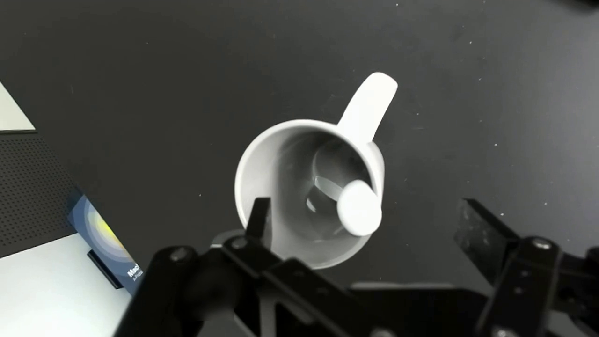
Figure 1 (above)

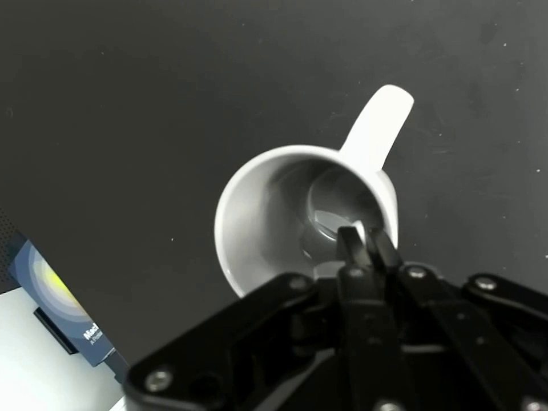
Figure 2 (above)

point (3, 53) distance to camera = 404 mm.
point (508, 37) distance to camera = 261 mm.
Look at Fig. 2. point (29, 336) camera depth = 805 mm.
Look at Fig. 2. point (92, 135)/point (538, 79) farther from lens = Point (92, 135).
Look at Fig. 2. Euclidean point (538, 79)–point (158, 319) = 355 mm.
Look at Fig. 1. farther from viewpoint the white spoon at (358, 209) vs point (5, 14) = Point (5, 14).
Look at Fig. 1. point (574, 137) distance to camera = 260 mm.
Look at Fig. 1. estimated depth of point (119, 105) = 387 mm.
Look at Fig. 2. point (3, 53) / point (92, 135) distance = 122 mm.
